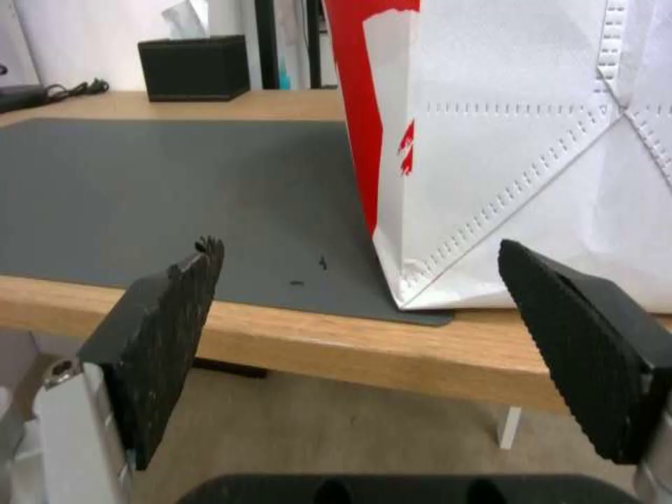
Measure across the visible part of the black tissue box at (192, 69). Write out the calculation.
Real size ≈ 22.7 cm
Edges: (143, 72), (247, 67)
Apparent size = √((247 − 143)² + (72 − 67)²) = 104 px
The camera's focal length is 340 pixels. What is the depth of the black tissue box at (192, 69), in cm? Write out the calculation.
Depth = focal length × real size / apparent size = 340 × 22.7 / 104 = 74.2 cm
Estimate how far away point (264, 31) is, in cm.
93.4
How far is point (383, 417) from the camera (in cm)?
114.9
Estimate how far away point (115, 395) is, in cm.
7.5
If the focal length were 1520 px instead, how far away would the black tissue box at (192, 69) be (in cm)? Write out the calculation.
Depth = focal length × real size / apparent size = 1520 × 22.7 / 104 = 331.8 cm
